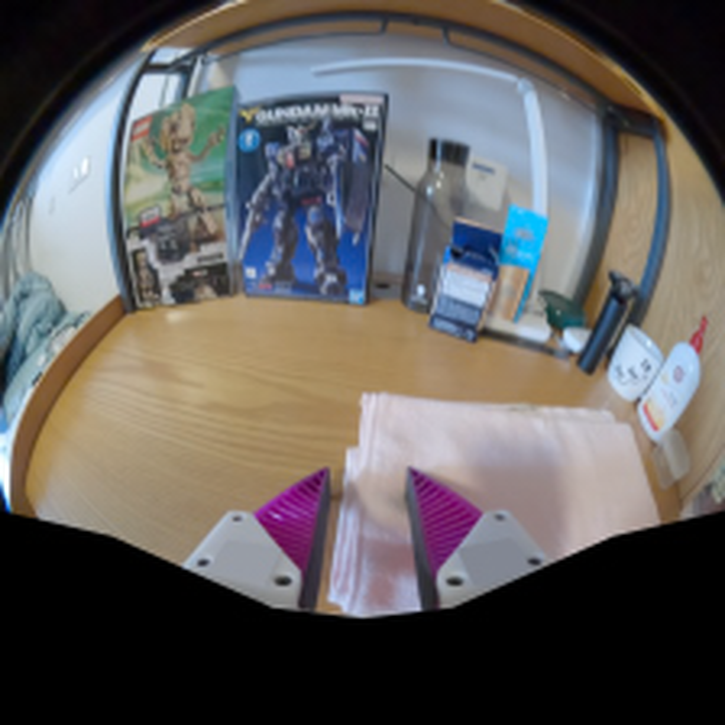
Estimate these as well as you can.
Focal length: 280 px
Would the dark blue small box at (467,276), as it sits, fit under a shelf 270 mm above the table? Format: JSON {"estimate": true}
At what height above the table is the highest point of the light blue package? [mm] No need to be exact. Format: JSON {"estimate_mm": 175}
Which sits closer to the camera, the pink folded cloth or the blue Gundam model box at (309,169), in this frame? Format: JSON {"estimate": "pink folded cloth"}
